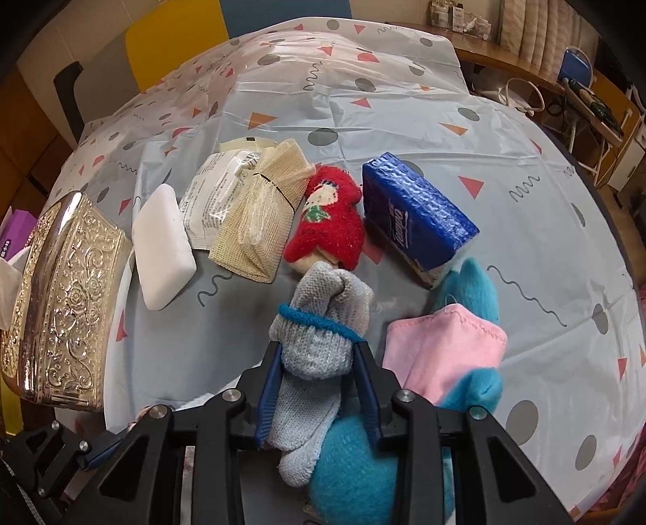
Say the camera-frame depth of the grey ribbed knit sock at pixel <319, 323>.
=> approximately 10.7 centimetres
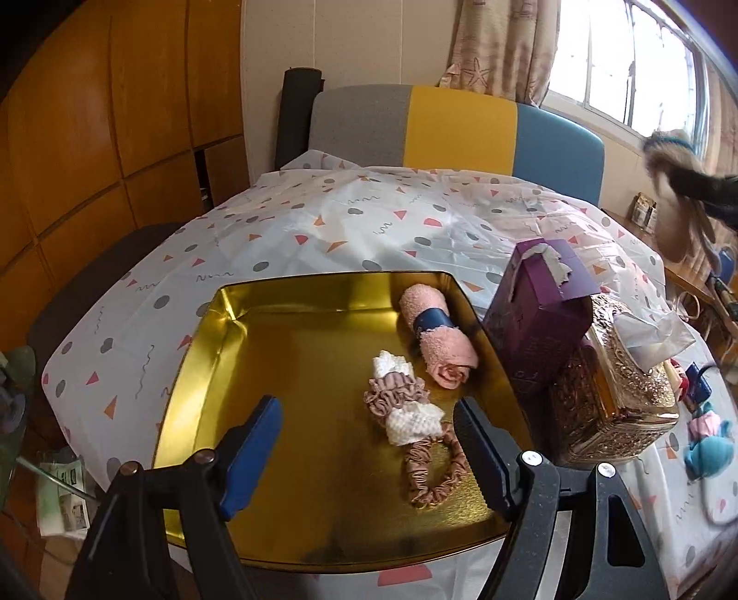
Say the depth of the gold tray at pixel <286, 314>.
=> approximately 34.1 centimetres
